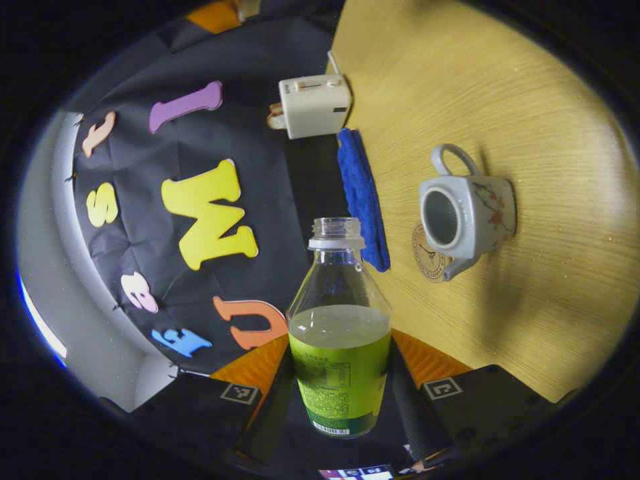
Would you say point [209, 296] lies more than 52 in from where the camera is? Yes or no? no
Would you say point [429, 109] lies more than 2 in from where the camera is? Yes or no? yes
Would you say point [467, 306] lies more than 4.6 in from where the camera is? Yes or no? yes
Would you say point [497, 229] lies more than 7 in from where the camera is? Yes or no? no
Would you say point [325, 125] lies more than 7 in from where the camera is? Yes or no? yes
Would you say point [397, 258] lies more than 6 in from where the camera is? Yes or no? yes
